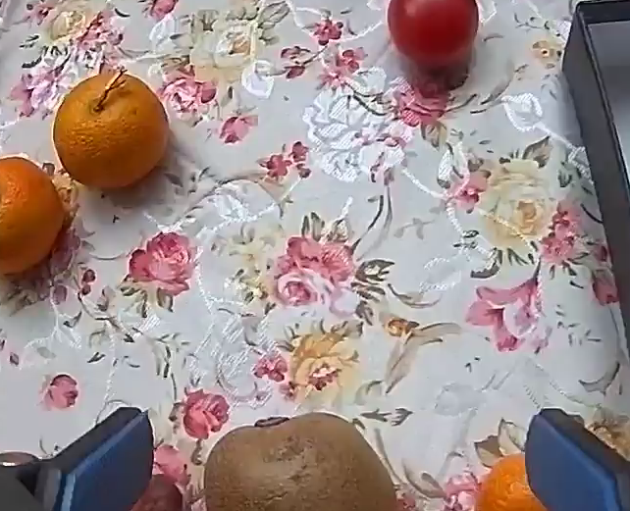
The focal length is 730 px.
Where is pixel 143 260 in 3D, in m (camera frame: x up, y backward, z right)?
(-0.002, -0.260, -0.062)

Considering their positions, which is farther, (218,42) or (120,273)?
(218,42)

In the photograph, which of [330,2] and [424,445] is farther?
[330,2]

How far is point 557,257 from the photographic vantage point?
0.238 meters

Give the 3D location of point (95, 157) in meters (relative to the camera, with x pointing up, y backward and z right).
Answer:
(0.034, -0.247, -0.077)

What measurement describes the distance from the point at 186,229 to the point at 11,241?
2.51 inches

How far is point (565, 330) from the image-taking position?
0.231 metres

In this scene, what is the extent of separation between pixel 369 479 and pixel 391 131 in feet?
0.411

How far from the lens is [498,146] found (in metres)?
0.254

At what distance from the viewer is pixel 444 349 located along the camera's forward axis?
235 millimetres

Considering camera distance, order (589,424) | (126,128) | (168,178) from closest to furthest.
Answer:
(589,424) < (126,128) < (168,178)

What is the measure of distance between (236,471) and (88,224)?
0.398 ft

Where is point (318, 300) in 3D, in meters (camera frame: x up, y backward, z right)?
(-0.015, -0.246, 0.001)

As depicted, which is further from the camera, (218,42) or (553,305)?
(218,42)

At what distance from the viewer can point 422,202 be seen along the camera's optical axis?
0.252 meters

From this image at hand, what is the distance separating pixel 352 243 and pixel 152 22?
0.434 ft

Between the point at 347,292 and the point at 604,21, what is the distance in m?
0.128

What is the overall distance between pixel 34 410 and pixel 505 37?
0.225 meters

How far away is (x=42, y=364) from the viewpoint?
0.254m

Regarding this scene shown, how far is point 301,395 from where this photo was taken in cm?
23.8

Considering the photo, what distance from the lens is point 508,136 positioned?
0.254 metres

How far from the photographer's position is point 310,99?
0.887ft

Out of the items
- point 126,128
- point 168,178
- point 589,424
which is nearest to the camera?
point 589,424
